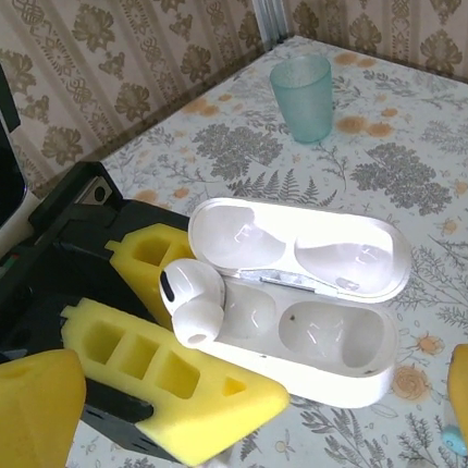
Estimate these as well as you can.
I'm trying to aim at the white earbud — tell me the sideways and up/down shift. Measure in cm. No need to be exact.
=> Left by 2 centimetres, up by 1 centimetre
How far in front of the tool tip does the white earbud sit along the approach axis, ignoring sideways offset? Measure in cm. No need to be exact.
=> ~2 centimetres
